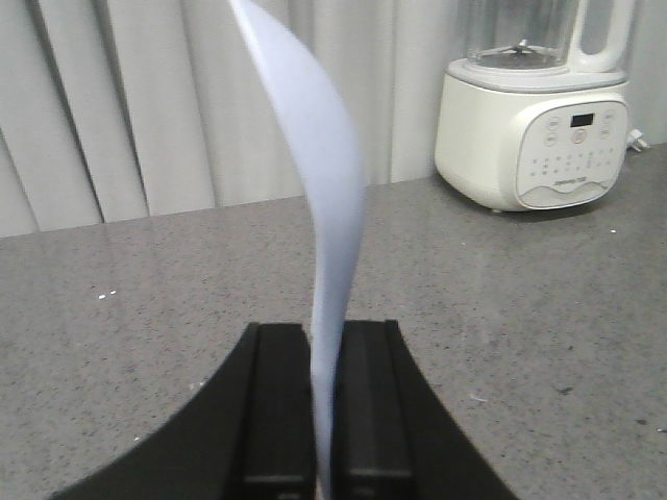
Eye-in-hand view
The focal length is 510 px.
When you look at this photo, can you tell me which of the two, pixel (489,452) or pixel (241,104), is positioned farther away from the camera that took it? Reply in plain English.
Of pixel (489,452) and pixel (241,104), the camera is farther from pixel (241,104).
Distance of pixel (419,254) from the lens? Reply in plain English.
Along the camera's viewing axis, pixel (419,254) is 613 millimeters out.
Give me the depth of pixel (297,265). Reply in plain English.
Along the camera's viewing axis, pixel (297,265) is 605 millimeters out.
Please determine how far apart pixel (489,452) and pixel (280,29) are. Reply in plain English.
The real-world distance between pixel (489,452) and pixel (280,29) is approximately 365 millimeters.
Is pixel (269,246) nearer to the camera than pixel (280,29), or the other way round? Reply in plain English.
Between pixel (269,246) and pixel (280,29), the nearer to the camera turns out to be pixel (280,29).
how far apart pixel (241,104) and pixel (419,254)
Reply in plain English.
The real-world distance between pixel (241,104) and pixel (419,254) is approximately 316 millimeters.
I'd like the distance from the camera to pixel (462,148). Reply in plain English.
The photo places pixel (462,148) at a depth of 677 millimeters.
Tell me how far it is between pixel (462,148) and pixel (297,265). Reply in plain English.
The estimated distance from pixel (297,265) to pixel (462,148) is 270 millimeters.
